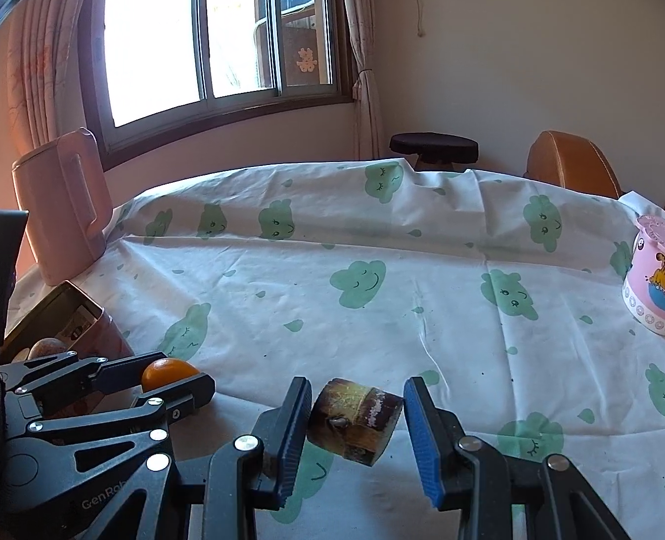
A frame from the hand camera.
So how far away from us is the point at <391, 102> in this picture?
Looks like 2.156m.

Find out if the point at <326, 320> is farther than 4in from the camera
Yes

